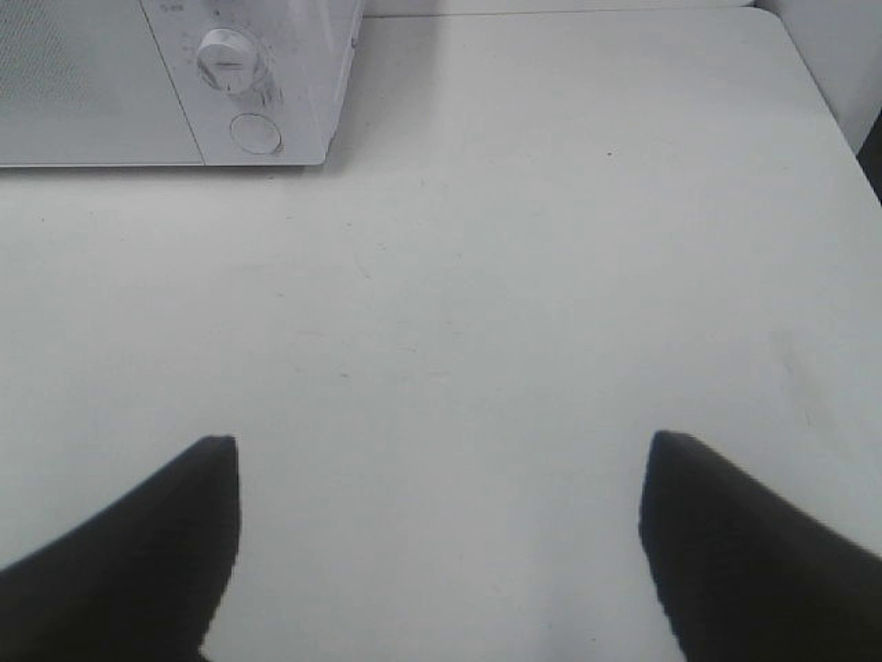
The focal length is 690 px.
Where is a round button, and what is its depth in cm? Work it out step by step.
Pixel: (255, 134)
Endpoints: (230, 133), (279, 133)
Span in the image = 279 − 230 = 49 px
Actual span ≈ 3.5 cm
Distance = focal length × actual span ÷ span in the image = 690 × 3.5 ÷ 49 = 49.3 cm
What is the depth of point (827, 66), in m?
0.576
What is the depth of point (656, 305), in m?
0.444
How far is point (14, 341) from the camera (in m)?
0.449
